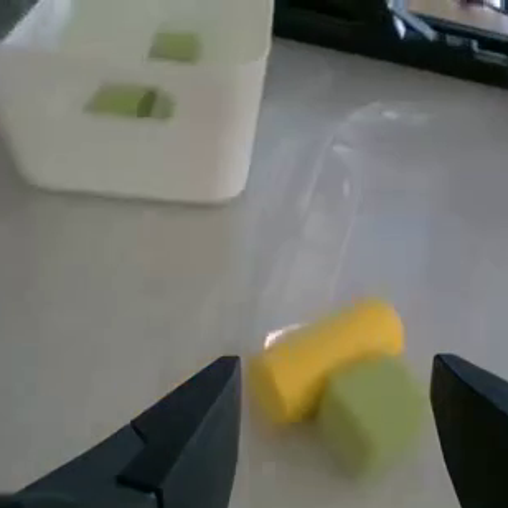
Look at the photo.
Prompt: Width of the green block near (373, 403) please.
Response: 41 millimetres.

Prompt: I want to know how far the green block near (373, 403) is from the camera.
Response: 188 millimetres.

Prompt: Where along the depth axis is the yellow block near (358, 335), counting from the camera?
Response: 208 millimetres.

